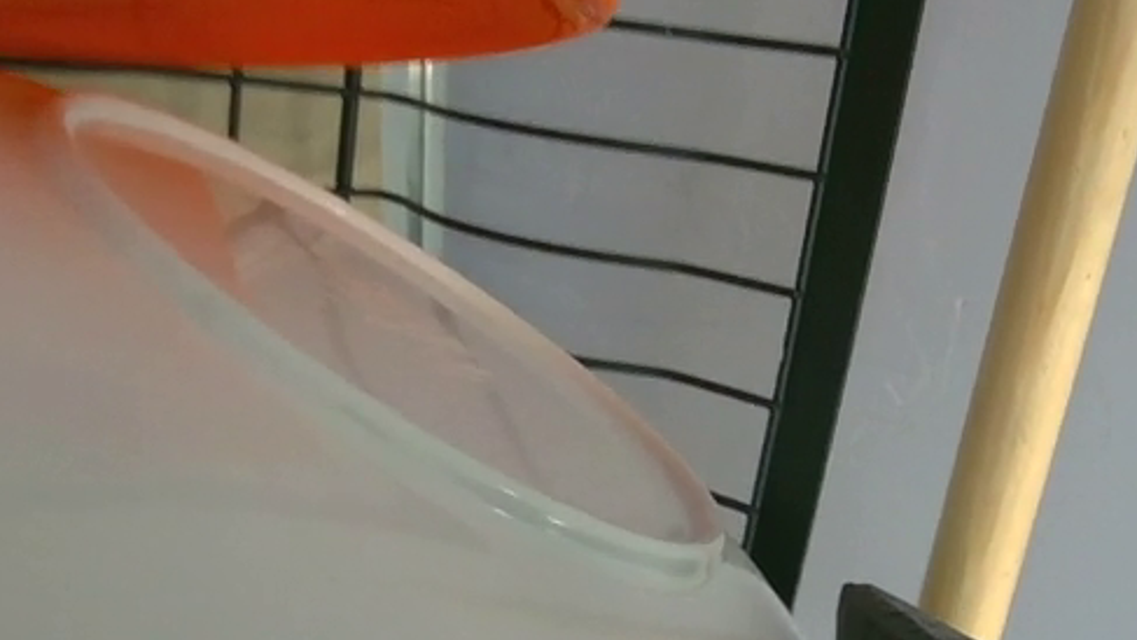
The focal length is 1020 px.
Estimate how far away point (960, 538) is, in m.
0.219
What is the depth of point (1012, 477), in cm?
21.2
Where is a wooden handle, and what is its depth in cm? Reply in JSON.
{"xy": [1117, 57], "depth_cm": 19.0}
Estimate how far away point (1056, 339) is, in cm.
20.4
